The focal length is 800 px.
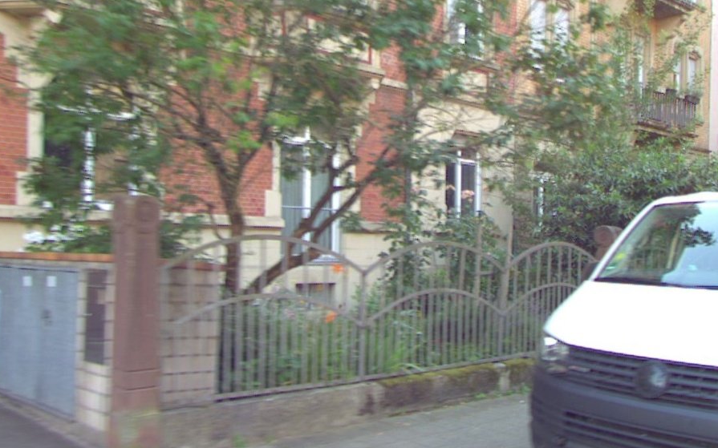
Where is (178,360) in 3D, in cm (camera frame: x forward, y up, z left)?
(580, -97, 134)

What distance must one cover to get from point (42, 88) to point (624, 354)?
14.5 feet

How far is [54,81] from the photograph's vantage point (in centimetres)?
585

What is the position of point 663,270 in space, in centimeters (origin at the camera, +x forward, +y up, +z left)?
(511, -28, -191)

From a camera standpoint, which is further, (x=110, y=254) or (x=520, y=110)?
(x=520, y=110)

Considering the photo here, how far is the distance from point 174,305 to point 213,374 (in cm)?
100

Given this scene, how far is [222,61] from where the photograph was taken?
16.6 ft

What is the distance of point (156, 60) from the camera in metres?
6.07

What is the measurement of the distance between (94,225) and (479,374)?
20.6 feet

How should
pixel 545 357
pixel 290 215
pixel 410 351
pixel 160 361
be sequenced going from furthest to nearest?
pixel 290 215 → pixel 410 351 → pixel 160 361 → pixel 545 357

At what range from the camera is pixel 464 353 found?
8.17m

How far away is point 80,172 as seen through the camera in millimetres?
6636

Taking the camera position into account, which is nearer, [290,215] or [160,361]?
[160,361]

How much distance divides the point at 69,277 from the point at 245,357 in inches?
67.1

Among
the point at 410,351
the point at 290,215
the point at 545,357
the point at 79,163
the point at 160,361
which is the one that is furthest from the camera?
the point at 290,215

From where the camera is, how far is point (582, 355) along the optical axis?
4.51 meters

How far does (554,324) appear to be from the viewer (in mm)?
4866

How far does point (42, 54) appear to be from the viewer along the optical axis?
17.3 feet

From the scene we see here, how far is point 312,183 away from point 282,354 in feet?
28.0

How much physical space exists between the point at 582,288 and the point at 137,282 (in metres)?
2.89

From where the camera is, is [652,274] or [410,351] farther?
[410,351]

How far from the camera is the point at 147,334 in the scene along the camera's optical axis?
5243 millimetres

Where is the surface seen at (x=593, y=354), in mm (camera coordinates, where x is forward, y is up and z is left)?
(4457, -700, -1294)
